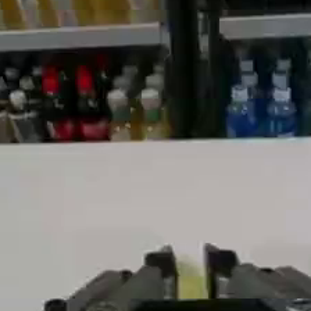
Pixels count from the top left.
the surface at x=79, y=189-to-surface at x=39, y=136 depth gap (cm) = 66.7
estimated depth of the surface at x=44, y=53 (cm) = 114.6
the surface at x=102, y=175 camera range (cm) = 36.4
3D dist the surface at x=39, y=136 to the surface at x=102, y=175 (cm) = 69.1
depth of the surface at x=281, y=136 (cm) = 91.5
